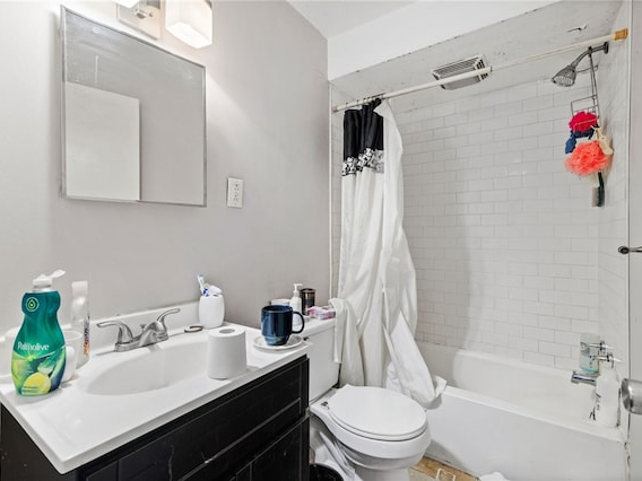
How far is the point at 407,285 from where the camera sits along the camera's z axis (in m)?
1.79

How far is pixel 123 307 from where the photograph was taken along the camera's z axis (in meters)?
1.04

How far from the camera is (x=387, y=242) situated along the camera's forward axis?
1.76m

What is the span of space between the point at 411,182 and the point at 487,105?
0.73 m

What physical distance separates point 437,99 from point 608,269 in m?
1.52

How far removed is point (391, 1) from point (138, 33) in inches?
51.9

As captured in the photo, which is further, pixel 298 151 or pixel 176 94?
pixel 298 151

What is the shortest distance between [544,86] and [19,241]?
2743 mm

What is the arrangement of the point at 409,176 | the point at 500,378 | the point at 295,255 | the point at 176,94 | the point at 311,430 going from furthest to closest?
the point at 409,176
the point at 500,378
the point at 295,255
the point at 311,430
the point at 176,94

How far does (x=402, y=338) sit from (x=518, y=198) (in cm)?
127

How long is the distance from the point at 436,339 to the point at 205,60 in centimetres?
233

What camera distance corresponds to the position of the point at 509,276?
2181 millimetres

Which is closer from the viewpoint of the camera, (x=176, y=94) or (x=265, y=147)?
(x=176, y=94)

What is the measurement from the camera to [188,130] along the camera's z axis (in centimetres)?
122

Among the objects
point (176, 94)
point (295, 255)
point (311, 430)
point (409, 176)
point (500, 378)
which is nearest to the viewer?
point (176, 94)

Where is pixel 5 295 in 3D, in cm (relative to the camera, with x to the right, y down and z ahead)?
(-82, 14, 82)

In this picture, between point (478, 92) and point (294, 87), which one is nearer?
point (294, 87)

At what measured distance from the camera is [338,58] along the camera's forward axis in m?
1.99

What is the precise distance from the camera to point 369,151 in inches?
72.3

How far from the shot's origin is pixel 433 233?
247 centimetres

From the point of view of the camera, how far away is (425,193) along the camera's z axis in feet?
8.21

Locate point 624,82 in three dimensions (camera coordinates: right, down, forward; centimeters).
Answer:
(126, -66, 133)

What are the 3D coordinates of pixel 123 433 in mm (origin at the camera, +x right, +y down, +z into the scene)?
(-348, 340, 555)
